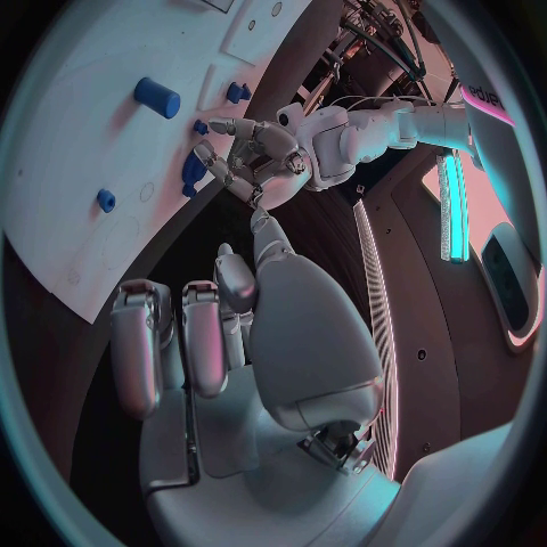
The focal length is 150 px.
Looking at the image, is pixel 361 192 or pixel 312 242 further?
pixel 361 192

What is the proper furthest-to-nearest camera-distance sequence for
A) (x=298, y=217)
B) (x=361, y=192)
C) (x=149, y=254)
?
(x=361, y=192) > (x=298, y=217) > (x=149, y=254)

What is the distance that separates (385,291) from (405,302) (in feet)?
0.935

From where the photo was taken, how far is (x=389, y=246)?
165.5 centimetres

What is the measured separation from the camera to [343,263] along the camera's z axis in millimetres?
1493

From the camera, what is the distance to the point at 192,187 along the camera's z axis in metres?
0.242

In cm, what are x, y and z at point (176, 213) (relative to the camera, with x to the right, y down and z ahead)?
(-19.5, -10.0, 27.8)

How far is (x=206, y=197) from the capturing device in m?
0.418

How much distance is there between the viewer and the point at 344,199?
2.525 meters

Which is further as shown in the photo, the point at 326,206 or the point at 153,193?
the point at 326,206

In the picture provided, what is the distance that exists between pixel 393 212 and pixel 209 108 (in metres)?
2.525

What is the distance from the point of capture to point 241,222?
2.418 feet

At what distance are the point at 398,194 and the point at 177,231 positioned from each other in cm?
275.7

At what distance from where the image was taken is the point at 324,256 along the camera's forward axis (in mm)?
1287

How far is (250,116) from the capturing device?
0.309 m

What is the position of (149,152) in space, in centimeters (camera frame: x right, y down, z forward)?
(-12.9, -10.5, 11.6)

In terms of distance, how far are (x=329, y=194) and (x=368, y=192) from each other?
110.1 cm

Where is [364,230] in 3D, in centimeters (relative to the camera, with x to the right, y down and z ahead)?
(155.7, -56.3, 220.8)

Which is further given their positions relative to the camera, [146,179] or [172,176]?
[172,176]

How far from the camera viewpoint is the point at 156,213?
0.652 ft

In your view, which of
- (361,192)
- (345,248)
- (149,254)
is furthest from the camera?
(361,192)

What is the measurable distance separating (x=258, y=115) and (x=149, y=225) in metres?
0.367

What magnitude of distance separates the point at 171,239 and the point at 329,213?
5.915 ft
